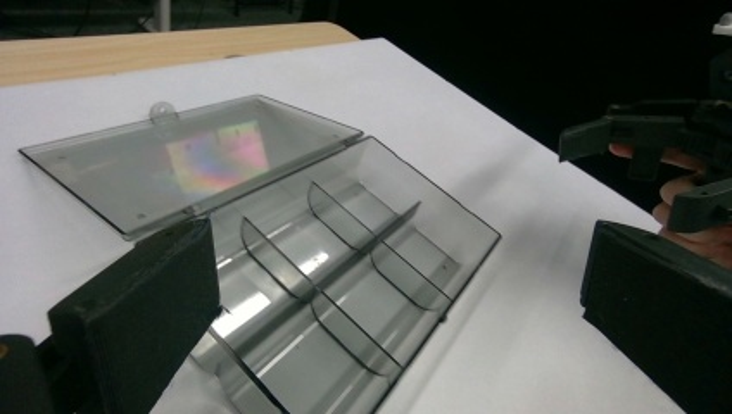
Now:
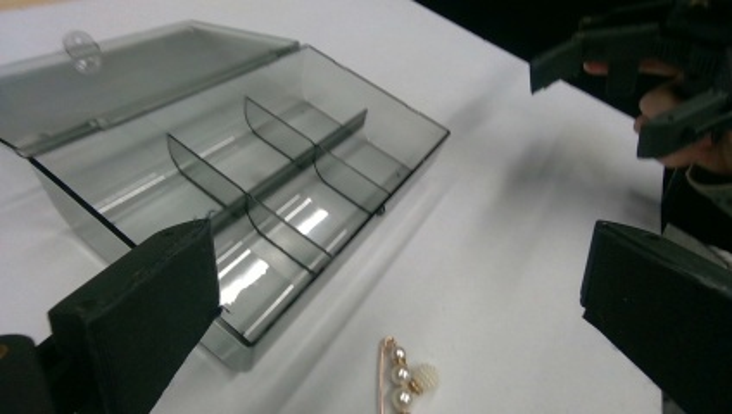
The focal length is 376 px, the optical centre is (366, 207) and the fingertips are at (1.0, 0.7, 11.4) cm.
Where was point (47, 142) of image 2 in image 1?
[148, 227]
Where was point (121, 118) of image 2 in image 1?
[212, 205]
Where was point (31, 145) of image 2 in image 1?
[135, 230]
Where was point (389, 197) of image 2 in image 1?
[452, 303]
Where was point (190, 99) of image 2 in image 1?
[270, 186]
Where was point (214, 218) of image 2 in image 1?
[279, 304]
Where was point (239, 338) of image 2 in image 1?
out of view
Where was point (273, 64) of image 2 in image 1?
[341, 153]
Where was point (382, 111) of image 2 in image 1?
[435, 205]
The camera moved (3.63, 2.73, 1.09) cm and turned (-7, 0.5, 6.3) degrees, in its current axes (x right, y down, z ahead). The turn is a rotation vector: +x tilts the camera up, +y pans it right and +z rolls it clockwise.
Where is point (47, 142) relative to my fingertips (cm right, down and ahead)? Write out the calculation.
In image 1: (148, 227)
Lens distortion: small
Without the rotation = (148, 227) rotated by (7, -0.5, -6.3) degrees = (145, 205)
Parallax in x = 145 − 47 = 98 px
Pixels from centre = 145 − 366 = -221 px
Depth = (focal length × move right − pixels from centre × move ahead) ÷ parallax = (376 × 3.63 − (-221) × 1.09) ÷ 98 = (1364.88 − (-240.89)) ÷ 98 = 1605.77 ÷ 98 = 16.4 cm
Right of the camera ≈ -14.1 cm
Down from the camera ≈ -2.9 cm
From the fingertips = (right, down, depth) − fingertips = (-14.1, -2.9, 16.4) − (1.0, 0.7, 11.4) = (-15.1, -3.6, 5.0) cm
Would the fingertips close on that exact spot? no
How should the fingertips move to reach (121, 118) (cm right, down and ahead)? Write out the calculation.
In image 1: (212, 205)
Lens distortion: small
Without the rotation = (212, 205) rotated by (7, -0.5, -6.3) degrees = (205, 176)
Parallax in x = 205 − 121 = 84 px
Pixels from centre = 205 − 366 = -161 px
Depth = (focal length × move right − pixels from centre × move ahead) ÷ parallax = (376 × 3.63 − (-161) × 1.09) ÷ 84 = (1364.88 − (-175.49)) ÷ 84 = 1540.37 ÷ 84 = 18.3 cm
Right of the camera = (x − centre x) × depth ÷ focal length = (121 − 366) × 18.3 ÷ 376 = -11.9 cm
Down from the camera = (y − centre y) × depth ÷ focal length = (118 − 207) × 18.3 ÷ 376 = -4.3 cm
From the fingertips = (right, down, depth) − fingertips = (-11.9, -4.3, 18.3) − (1.0, 0.7, 11.4) = (-12.9, -5.0, 6.9) cm
Would the fingertips close on that exact spot? no
